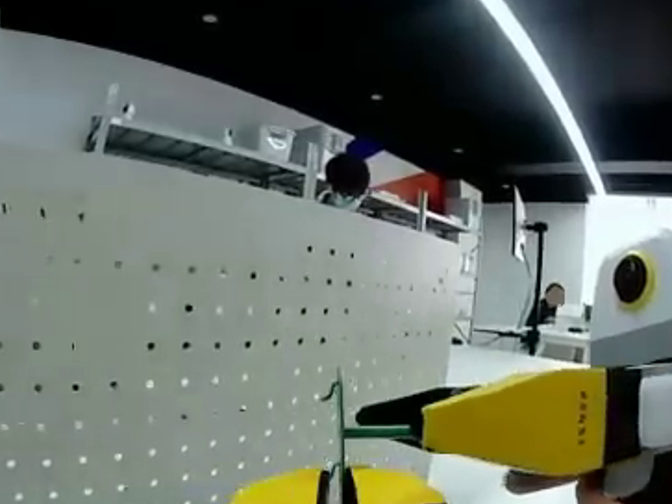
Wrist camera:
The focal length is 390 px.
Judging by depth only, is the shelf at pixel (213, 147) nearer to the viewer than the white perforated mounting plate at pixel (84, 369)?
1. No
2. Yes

1. No

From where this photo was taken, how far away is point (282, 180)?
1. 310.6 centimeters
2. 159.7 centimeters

1. 310.6 centimeters

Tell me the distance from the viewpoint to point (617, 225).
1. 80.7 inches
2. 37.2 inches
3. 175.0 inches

3. 175.0 inches

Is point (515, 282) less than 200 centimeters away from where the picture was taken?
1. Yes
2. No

2. No

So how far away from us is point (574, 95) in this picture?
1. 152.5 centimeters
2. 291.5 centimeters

2. 291.5 centimeters

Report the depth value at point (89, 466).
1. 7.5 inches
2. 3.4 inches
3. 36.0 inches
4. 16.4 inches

1. 7.5 inches

